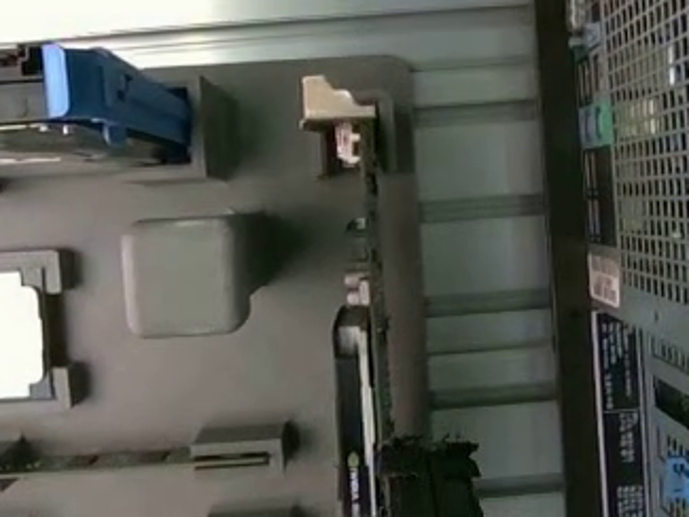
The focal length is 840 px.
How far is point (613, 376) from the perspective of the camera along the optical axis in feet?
1.09

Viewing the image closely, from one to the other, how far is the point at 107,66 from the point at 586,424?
235 millimetres

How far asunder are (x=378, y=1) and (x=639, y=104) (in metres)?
0.13

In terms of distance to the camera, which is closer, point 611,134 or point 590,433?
point 611,134

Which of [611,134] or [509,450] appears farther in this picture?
[509,450]

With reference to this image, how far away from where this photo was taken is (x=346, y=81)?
13.30 inches

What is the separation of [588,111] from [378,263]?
0.10 meters

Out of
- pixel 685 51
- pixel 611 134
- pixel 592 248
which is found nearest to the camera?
pixel 685 51

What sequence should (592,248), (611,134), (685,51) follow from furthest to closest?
(592,248) > (611,134) > (685,51)

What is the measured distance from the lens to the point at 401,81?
0.34m

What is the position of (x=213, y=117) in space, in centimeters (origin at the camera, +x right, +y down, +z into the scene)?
(-5.0, -5.4, 31.9)

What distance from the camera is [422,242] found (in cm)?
34.8

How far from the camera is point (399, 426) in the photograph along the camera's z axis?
350mm

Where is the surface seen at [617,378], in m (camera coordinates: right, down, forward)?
(0.110, 0.048, 0.333)

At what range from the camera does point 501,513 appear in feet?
1.16

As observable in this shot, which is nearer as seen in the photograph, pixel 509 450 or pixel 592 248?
pixel 592 248

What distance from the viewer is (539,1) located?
323 millimetres

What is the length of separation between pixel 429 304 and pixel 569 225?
0.07 m

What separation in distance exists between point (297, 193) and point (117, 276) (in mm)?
81

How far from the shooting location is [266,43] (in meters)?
0.34

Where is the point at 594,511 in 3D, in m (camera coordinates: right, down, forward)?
(0.103, 0.103, 0.340)

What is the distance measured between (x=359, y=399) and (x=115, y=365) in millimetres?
125

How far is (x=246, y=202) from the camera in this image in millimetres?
343
